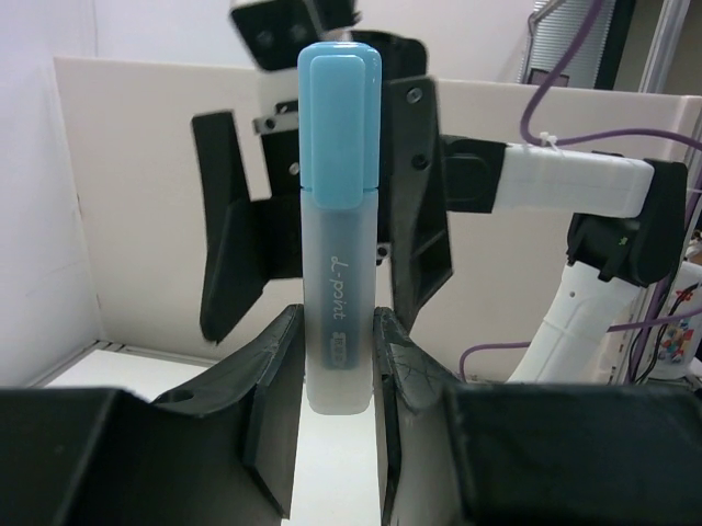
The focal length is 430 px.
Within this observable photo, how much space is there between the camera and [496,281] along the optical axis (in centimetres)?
78.4

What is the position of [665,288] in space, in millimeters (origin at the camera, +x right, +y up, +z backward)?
(511, -33, -695)

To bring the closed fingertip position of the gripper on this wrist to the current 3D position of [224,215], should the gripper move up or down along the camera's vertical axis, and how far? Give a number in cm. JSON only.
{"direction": "up", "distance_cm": 4.3}

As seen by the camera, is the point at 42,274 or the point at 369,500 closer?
the point at 369,500

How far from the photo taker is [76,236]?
84.0 centimetres

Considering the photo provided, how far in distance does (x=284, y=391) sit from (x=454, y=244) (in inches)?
27.56

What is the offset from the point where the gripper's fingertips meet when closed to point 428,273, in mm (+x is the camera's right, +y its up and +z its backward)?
(45, 14, -76)

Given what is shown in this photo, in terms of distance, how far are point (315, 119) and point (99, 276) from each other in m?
0.926

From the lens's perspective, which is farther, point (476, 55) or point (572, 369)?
point (476, 55)

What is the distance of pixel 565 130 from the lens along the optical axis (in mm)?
668

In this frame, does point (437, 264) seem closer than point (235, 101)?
Yes

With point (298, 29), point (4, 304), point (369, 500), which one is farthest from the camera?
point (4, 304)

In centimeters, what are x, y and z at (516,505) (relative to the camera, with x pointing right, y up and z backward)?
(1.1, -1.6, -2.9)

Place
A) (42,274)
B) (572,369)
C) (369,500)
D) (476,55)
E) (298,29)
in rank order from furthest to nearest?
(476,55) → (42,274) → (369,500) → (572,369) → (298,29)

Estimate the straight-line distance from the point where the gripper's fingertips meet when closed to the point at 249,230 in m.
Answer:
0.105

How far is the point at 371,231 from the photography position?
0.132 m

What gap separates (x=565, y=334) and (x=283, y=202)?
37.0cm

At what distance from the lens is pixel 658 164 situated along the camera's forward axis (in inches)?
15.68

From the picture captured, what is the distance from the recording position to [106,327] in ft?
3.032

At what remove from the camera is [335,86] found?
0.114 m

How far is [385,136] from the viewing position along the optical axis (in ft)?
0.687

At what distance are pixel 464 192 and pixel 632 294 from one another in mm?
260

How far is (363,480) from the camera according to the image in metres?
0.603

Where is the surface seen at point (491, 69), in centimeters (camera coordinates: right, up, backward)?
(62.6, 90.4, -193.0)

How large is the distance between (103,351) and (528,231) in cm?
83.9

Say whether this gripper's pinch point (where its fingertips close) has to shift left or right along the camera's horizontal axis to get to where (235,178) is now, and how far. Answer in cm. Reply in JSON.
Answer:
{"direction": "left", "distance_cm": 5.6}

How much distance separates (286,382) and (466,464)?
8.1 cm
